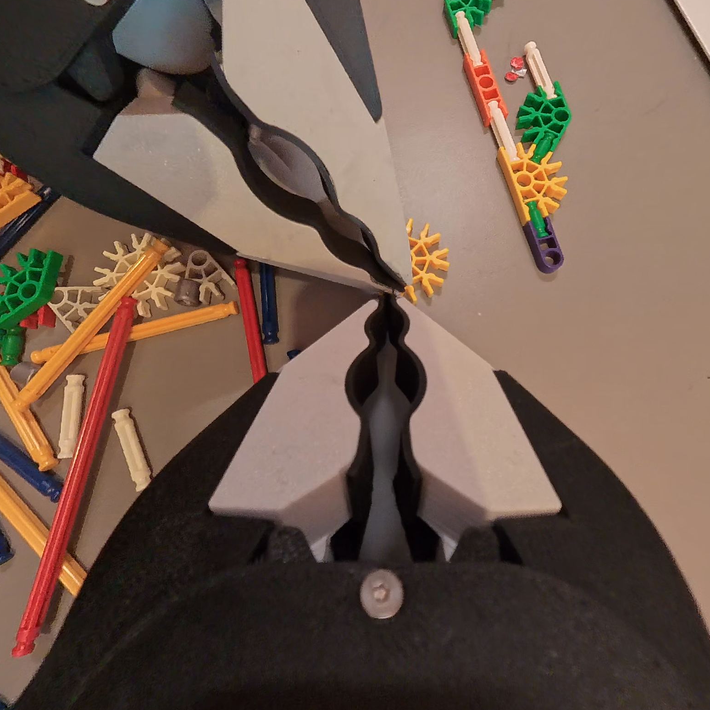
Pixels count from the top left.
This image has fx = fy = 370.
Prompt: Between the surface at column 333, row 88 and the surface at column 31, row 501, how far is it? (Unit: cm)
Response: 19.0 cm

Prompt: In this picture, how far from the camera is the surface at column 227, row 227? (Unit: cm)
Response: 11.2 cm

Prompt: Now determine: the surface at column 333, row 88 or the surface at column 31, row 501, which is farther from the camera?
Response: The surface at column 31, row 501

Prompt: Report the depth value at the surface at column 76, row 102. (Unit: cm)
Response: 8.5 cm

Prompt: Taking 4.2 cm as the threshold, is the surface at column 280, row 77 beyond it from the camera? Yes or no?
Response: Yes

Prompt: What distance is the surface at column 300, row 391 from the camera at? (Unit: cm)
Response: 9.1 cm

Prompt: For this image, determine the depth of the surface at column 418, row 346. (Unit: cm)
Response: 10.3 cm

